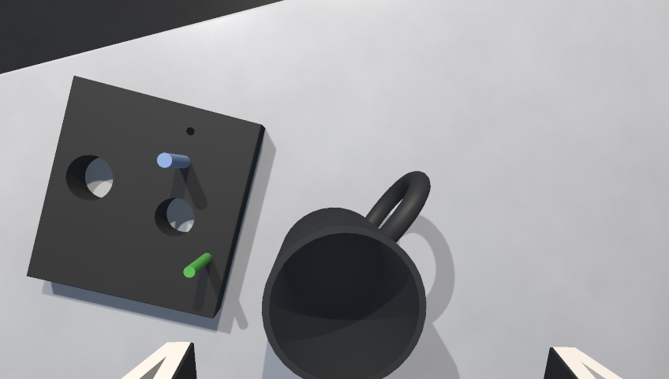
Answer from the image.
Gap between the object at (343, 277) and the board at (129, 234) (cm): 2.8
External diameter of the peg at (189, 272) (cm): 0.6
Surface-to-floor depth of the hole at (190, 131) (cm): 0.5
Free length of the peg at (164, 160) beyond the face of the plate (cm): 3.0
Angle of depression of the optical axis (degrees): 86
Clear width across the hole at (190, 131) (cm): 0.5
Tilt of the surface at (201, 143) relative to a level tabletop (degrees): 0
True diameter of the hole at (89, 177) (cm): 2.6
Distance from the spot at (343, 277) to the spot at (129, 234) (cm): 12.9
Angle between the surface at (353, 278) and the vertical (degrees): 90
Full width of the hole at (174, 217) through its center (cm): 2.2
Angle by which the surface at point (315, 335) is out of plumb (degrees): 0
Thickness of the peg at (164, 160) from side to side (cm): 0.7
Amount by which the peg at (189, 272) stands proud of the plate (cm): 3.4
